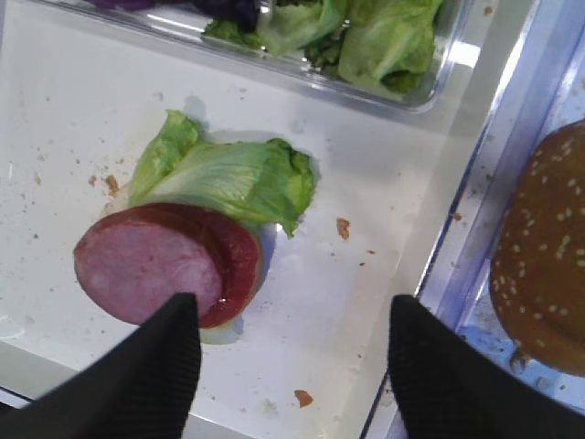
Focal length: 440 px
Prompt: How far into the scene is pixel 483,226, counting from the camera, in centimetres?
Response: 21.8 cm

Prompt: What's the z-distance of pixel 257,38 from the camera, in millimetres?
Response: 210 mm

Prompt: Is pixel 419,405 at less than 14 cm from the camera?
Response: Yes

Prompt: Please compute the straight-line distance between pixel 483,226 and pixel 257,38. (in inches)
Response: 5.5 in

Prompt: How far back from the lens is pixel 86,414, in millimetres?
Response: 67 mm

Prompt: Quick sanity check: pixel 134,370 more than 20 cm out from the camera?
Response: No

